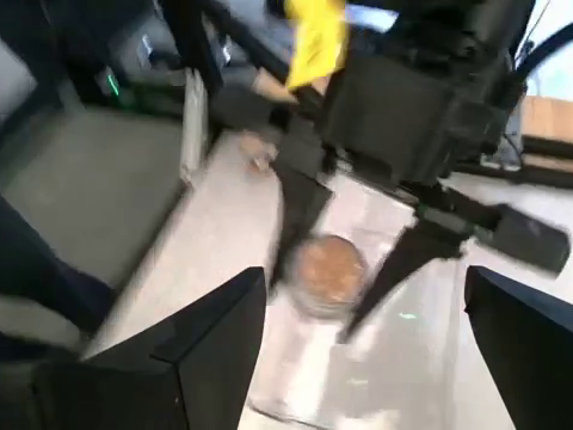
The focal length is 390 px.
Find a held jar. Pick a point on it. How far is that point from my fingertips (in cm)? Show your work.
Where the fingertips would meet: pixel (370, 281), depth ~ 10.9 cm
Held jar: pixel (328, 274), depth ~ 19.0 cm
Forward = object depth - fingertip depth = 19.0 - 10.9 = 8.1 cm
Right of the fingertips ~ -1.3 cm
Down from the fingertips ~ 1.0 cm
Distance = sqrt(forward**2 + right**2 + down**2) = sqrt(8.1**2 + (-1.3)**2 + 1.0**2) = 8.3 cm
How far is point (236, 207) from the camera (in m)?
0.54
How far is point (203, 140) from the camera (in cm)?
57.2
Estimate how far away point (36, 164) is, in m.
1.80
